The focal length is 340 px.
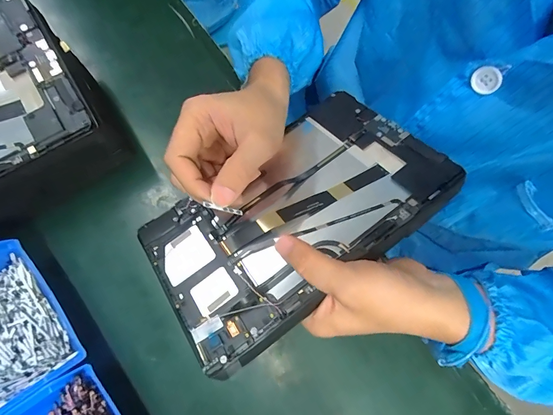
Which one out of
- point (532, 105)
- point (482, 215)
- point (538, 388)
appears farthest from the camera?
point (482, 215)

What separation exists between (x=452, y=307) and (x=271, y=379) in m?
0.176

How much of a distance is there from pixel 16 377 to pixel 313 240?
279 millimetres

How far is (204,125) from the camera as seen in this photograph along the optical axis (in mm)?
252

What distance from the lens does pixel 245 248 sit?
10.65 inches

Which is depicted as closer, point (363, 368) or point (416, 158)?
point (416, 158)

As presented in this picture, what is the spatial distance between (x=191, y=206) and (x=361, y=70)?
0.790 feet

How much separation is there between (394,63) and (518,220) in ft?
0.593

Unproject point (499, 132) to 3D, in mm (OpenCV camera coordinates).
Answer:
(160, -54, 243)

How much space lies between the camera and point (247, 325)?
237 mm

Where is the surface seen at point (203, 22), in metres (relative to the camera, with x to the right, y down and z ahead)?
(-0.144, -0.366, 0.671)

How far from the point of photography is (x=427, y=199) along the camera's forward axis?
0.256m

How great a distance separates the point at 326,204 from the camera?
276 mm

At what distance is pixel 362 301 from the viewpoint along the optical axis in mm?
220

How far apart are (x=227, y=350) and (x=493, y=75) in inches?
10.47

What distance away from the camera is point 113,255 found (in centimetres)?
33.1

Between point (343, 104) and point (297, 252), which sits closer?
point (297, 252)

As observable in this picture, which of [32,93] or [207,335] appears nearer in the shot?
[207,335]

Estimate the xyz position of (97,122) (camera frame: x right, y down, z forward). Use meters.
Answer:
(-0.143, -0.068, 0.271)

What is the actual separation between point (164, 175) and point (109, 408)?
207 mm

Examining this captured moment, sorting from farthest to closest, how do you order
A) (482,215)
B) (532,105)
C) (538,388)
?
(482,215), (538,388), (532,105)

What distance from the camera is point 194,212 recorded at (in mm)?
302

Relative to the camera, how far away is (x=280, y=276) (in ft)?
0.824
